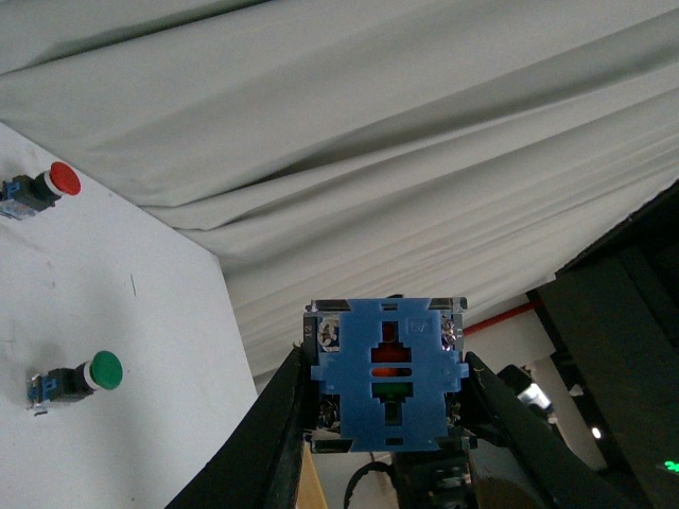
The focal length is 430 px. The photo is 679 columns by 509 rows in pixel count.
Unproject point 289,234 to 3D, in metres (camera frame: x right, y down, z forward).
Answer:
(-0.113, -0.056, 0.937)

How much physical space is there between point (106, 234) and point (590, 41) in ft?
2.576

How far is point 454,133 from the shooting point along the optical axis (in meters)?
0.740

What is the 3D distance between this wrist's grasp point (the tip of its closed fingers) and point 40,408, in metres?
0.421

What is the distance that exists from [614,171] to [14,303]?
1377 mm

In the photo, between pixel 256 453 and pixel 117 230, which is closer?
pixel 256 453

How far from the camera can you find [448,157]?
0.812 meters

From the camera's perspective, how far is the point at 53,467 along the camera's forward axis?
384mm

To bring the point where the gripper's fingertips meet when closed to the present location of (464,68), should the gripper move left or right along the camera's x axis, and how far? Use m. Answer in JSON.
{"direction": "right", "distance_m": 0.172}

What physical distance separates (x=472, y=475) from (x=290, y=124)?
0.594 metres

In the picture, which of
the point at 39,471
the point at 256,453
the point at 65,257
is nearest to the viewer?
the point at 256,453

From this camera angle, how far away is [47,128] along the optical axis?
50.3 centimetres

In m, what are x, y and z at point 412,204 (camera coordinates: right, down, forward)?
(0.164, -0.127, 0.964)

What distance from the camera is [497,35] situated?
0.573 meters

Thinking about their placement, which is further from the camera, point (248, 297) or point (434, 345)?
point (248, 297)

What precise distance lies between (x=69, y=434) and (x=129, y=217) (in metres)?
0.367

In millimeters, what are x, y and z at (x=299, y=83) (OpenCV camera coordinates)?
(-53, -230, 548)

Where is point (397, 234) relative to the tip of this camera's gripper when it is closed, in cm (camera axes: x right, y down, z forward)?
(13.5, -8.5, 96.6)

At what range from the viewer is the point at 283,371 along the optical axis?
87mm

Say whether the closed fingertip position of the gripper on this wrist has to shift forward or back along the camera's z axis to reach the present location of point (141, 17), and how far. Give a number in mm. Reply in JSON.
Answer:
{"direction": "forward", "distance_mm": 300}

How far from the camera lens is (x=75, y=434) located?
421 mm

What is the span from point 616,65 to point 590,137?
0.244m

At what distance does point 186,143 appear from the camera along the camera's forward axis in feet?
1.942

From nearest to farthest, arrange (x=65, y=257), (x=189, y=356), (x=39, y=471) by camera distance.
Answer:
(x=39, y=471) → (x=65, y=257) → (x=189, y=356)

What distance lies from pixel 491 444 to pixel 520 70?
0.718 metres

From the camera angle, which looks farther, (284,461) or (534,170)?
(534,170)

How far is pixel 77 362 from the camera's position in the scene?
0.460 meters
